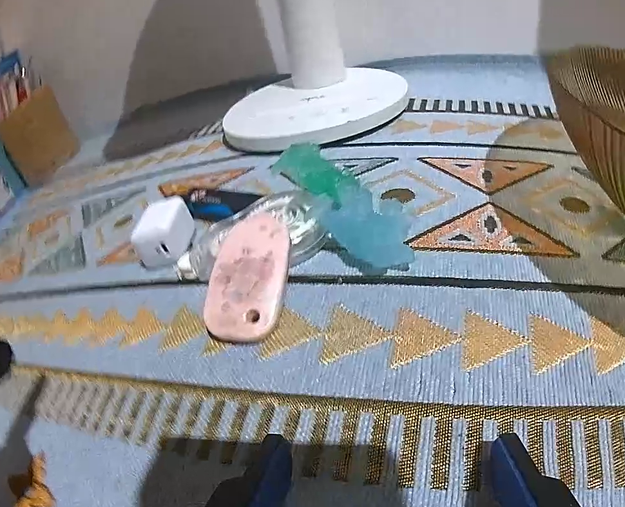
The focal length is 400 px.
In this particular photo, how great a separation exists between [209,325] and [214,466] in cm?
6.2

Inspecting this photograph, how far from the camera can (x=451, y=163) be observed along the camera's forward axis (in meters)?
0.23

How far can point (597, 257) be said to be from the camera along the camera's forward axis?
15.5 centimetres

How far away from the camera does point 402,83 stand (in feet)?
1.00

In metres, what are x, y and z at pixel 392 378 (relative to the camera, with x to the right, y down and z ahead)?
(0.029, 0.045, 0.137)

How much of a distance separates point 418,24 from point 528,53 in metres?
0.12

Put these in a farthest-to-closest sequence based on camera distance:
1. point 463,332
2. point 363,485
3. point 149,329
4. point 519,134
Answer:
point 519,134
point 149,329
point 463,332
point 363,485

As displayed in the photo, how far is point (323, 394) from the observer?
0.458ft

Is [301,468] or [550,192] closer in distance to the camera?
[301,468]

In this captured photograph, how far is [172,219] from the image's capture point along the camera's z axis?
0.21 m

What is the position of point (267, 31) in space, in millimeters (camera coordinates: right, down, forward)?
(-59, -250, 395)

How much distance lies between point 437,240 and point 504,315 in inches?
2.13

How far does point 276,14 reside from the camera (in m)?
0.38

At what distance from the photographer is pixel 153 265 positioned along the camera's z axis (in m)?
0.21

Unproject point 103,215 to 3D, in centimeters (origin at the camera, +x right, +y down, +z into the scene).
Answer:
(-15.7, -3.5, 27.0)

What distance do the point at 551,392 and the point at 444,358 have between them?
0.04 m

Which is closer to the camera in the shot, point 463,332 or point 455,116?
point 463,332

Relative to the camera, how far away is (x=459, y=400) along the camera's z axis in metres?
0.12

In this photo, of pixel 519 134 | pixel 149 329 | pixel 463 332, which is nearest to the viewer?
pixel 463 332

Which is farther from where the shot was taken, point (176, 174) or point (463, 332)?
point (176, 174)

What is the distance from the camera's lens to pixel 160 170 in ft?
0.98

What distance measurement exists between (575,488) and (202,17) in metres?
0.50
